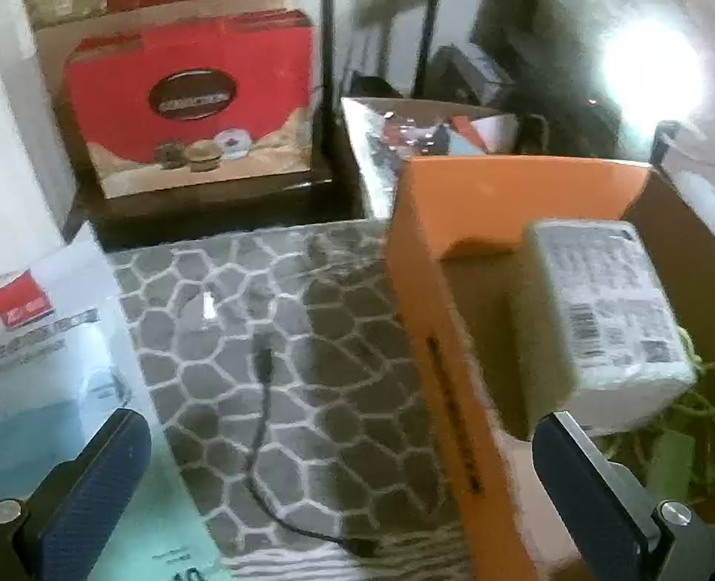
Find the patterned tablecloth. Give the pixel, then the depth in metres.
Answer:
(345, 340), 0.306 metres

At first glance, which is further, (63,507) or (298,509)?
(298,509)

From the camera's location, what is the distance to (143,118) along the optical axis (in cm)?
53.6

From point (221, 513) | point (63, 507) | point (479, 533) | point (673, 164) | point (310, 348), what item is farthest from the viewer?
point (673, 164)

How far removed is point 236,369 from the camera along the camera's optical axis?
0.285 meters

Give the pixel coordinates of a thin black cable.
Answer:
(265, 369)

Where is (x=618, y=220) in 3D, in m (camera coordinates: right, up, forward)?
(0.239, 0.063, 0.368)

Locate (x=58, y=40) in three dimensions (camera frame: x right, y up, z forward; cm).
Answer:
(-41.9, 35.4, 47.5)

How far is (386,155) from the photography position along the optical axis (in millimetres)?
697

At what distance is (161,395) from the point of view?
0.267m

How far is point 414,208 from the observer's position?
257 millimetres

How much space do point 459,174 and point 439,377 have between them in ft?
0.450

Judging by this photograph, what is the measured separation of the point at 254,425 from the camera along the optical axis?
263 millimetres

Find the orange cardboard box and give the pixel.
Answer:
(434, 326)

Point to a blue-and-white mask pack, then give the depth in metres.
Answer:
[48, 370], 0.239 metres

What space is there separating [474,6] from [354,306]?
0.991 meters

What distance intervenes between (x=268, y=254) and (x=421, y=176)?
0.130 m

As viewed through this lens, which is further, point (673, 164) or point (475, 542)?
point (673, 164)

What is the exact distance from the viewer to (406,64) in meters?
1.059

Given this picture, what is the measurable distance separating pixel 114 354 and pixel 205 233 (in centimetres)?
45.2

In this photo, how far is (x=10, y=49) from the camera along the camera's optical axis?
41.9cm
